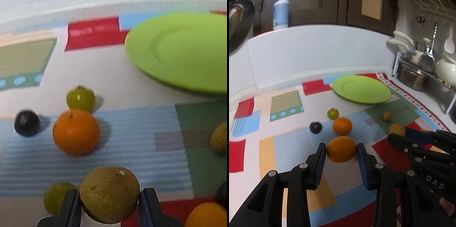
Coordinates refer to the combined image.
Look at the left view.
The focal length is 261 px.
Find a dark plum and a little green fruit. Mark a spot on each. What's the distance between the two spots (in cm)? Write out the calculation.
Dark plum: at (26, 123), depth: about 24.0 cm
Little green fruit: at (80, 98), depth: about 25.3 cm
Gap across the image: about 5.6 cm
Depth gap = 25.3 - 24.0 = 1.3 cm
Straight-line distance = sqrt(gap across the image^2 + depth gap^2) = sqrt(5.6^2 + 1.3^2) = 5.7 cm
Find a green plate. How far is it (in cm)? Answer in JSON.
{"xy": [207, 53], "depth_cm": 31.8}
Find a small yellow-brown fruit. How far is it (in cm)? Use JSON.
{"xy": [226, 138], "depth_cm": 19.6}
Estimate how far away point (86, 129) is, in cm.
21.2
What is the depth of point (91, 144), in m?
0.22
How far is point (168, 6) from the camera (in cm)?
39.6
